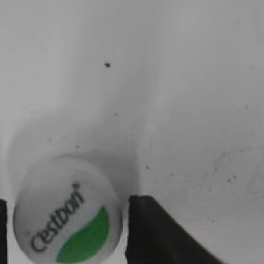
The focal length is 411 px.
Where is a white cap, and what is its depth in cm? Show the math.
Location: (68, 226)
Endpoints: (12, 214), (122, 214)
Span in pixels = 122 - 12 = 110 px
Actual span: about 3.0 cm
Depth = focal length * actual span / span in pixels = 411 * 3.0 / 110 = 11.2 cm
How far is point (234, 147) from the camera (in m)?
0.113
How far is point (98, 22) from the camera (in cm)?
10.5
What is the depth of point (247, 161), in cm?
11.4
